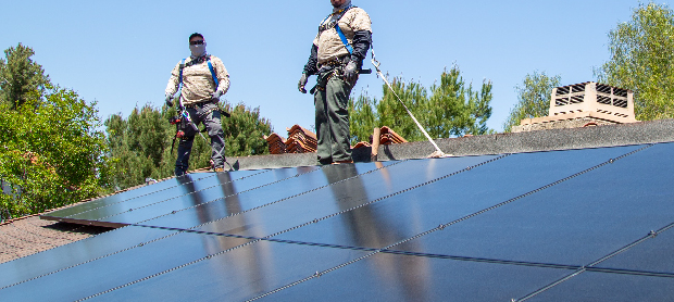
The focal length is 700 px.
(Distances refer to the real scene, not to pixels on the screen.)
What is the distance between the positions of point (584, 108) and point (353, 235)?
603 centimetres

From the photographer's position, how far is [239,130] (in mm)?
31497

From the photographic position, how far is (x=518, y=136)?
18.1 ft

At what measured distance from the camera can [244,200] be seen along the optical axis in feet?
16.4

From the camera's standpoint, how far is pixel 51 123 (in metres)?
22.6

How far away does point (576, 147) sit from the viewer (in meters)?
4.90

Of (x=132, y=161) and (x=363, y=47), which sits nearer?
(x=363, y=47)

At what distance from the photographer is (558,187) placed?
2.75 metres

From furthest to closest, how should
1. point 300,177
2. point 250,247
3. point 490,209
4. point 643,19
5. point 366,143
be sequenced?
point 643,19, point 366,143, point 300,177, point 250,247, point 490,209

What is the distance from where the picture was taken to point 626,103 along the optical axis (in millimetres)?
8991

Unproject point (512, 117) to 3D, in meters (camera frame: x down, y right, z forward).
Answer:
(-2.69, 14.27, 57.06)

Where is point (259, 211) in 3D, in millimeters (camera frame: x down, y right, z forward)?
(373, -480, 4291)

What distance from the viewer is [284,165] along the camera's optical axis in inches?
370

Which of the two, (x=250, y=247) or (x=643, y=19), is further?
(x=643, y=19)

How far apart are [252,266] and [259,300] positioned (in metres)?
0.57

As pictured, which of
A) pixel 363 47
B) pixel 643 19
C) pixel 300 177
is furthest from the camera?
pixel 643 19

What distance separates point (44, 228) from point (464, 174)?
5.31 m

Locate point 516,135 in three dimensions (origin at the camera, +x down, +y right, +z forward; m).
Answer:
(-0.12, 1.42, 5.54)

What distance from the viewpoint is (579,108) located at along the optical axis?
8.24m

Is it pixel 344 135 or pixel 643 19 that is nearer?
pixel 344 135

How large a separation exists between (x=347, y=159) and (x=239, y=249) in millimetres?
3630

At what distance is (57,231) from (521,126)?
17.1ft

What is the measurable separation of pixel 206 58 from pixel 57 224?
2708 mm
